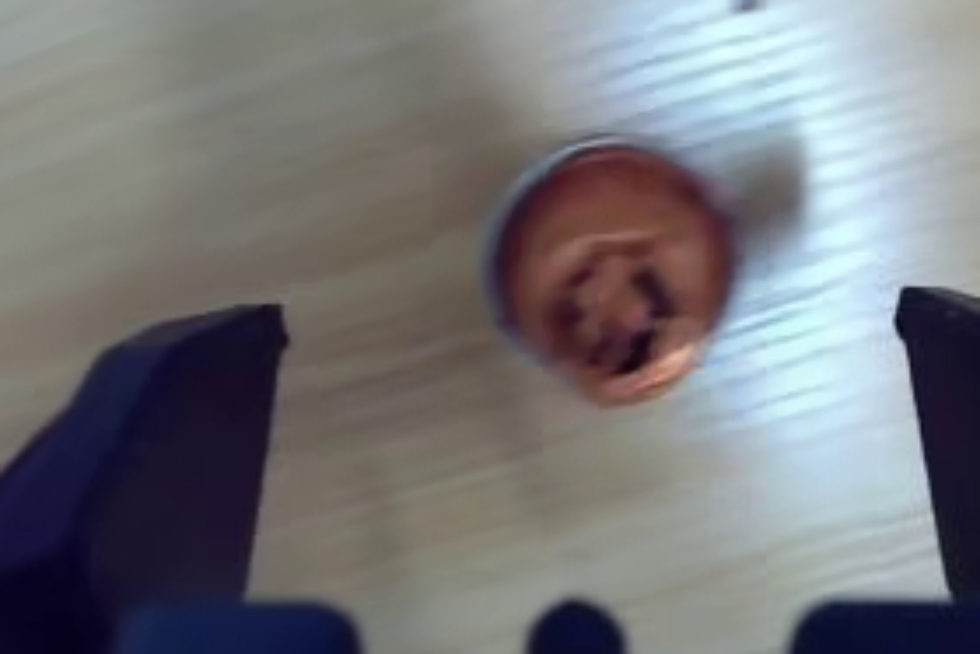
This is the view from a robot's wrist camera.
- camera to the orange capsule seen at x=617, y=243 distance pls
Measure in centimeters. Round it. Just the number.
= 13
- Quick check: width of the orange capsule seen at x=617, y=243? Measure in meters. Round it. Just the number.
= 0.03
